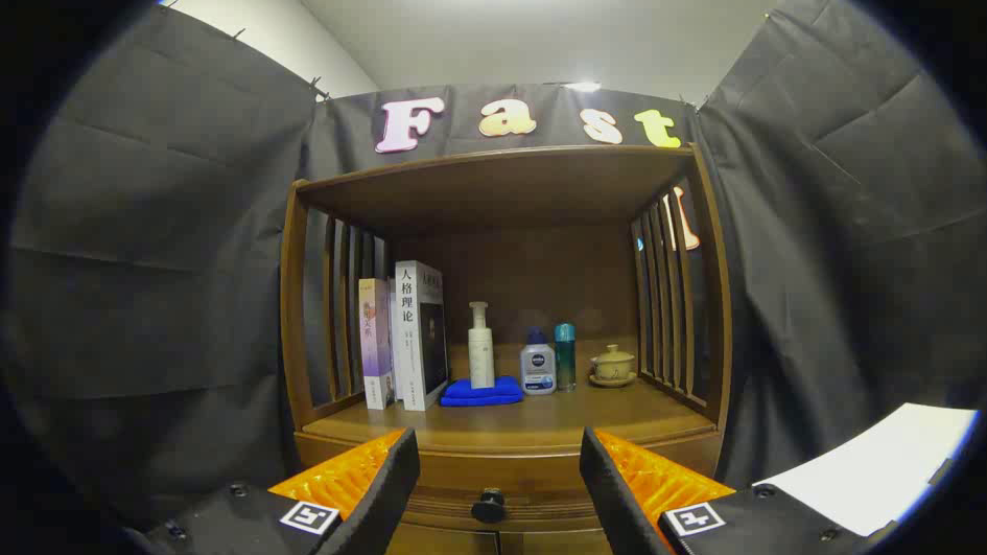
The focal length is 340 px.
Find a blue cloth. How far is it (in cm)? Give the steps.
Pixel: (462, 395)
Edge pixels: (443, 394), (520, 389)
Size in the image = sqrt((520 - 443)^2 + (394 - 389)^2) = 77 px
Physical size: about 12.7 cm
Distance = focal length * physical size / size in the image = 340 * 12.7 / 77 = 56.1 cm
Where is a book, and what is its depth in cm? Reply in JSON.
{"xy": [420, 303], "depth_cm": 52.3}
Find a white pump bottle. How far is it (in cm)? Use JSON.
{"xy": [480, 334], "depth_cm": 59.6}
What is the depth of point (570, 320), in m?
0.692
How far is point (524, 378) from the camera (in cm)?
57.8
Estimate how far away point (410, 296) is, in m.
0.510
